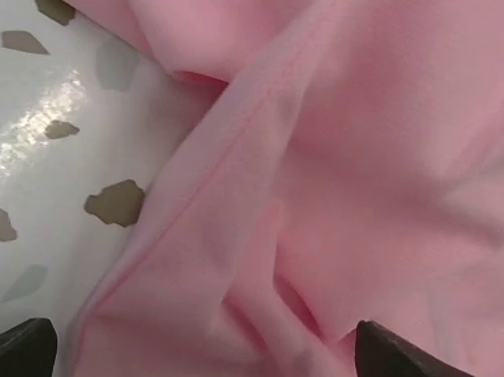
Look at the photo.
Question: How far ahead of your fingertips is the pink t-shirt at (414, 155), counting only the way the gripper faces? Measure in mm.
Answer: approx. 22 mm

Question: Check whether the pink t-shirt at (414, 155) lies right of the TCP. True or false?
Answer: true

